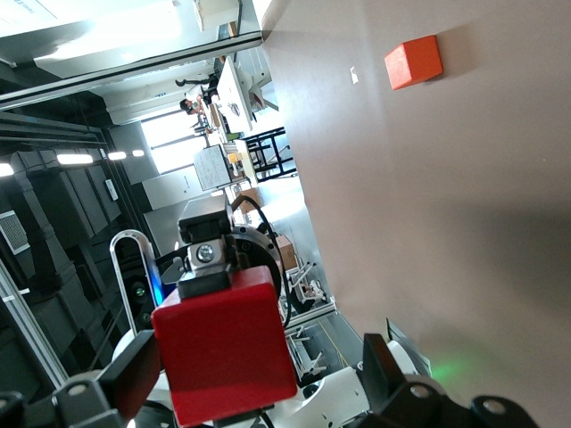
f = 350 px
How far in front of the tool tip does the orange block at (x=414, y=61) sit along the approach axis, ignoring sideways offset? [millimeters] No need to be exact. Just the number.
Answer: 302
What's the sideways correction so the jaws line up with the orange block at (x=414, y=61)? [millimeters] No need to be exact.
Answer: 176 right
The red block at (x=226, y=342), relative to the gripper: left side or right side?
Answer: left
Depth of the red block at (x=226, y=342) from the viewer? [millimeters] No need to be exact. Just the number.
Answer: 148
